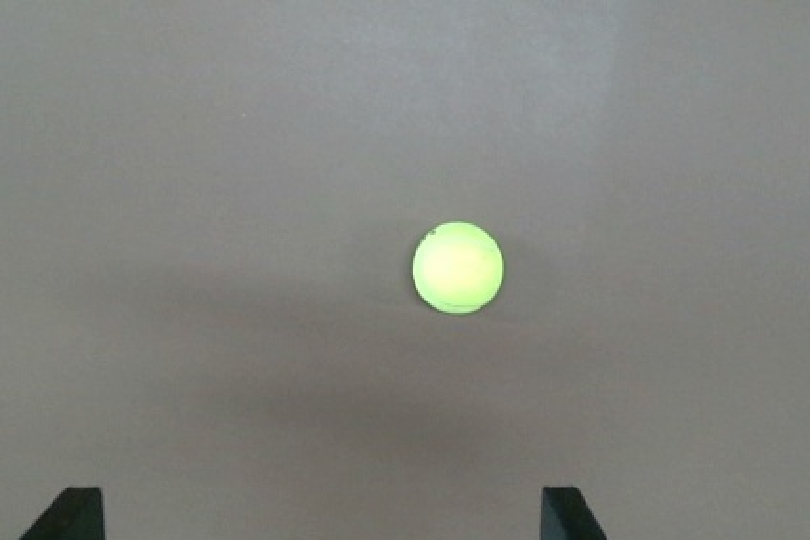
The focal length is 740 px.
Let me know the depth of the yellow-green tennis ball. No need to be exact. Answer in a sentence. The yellow-green tennis ball appears at a camera distance of 52 cm.
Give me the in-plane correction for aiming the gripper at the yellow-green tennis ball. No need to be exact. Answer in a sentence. In its own frame, the gripper should go toward the yellow-green tennis ball by 7 cm right and 0 cm up.
